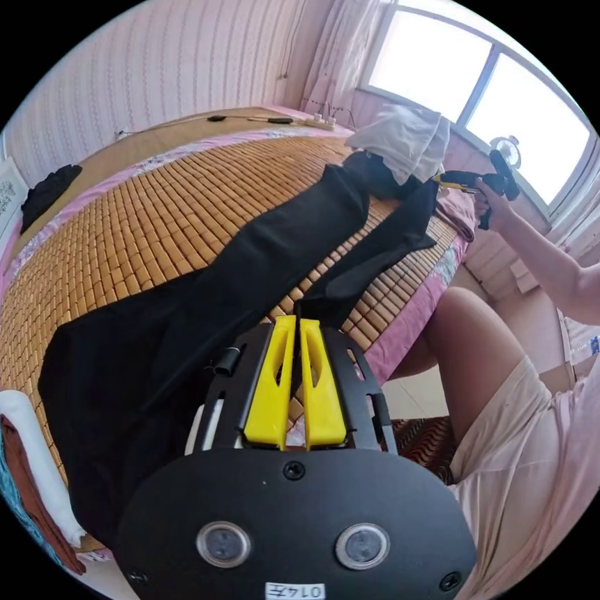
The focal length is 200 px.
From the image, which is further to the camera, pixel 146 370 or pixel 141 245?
pixel 141 245

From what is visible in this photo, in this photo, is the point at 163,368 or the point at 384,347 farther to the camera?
the point at 384,347

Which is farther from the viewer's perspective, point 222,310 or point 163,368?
point 222,310

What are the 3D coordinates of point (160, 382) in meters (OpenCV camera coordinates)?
(-0.205, 0.115, 0.227)

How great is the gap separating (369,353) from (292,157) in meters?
0.841

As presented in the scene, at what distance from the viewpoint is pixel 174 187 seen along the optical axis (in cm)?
52.0

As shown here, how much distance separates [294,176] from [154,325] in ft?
2.105

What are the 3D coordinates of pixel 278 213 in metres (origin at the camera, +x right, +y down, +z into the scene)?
(-0.058, -0.230, 0.495)

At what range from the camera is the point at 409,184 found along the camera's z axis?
61.0cm

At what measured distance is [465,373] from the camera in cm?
34.0

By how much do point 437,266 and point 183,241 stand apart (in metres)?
0.714

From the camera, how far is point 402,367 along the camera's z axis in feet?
2.054

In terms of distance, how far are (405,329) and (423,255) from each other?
0.922 feet

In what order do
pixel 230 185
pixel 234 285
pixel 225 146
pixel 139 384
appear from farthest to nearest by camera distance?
pixel 225 146, pixel 230 185, pixel 234 285, pixel 139 384

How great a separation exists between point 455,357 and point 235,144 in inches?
47.09

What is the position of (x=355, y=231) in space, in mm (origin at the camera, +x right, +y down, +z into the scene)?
(152, -189, 516)

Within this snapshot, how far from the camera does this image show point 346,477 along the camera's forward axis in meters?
0.041

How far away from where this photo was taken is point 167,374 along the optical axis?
0.234 m

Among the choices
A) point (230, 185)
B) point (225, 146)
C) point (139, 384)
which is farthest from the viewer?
point (225, 146)

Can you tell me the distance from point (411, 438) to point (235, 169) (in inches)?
42.07

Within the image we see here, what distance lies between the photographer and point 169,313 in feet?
0.977

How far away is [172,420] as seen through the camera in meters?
0.210

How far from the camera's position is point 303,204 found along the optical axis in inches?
20.95
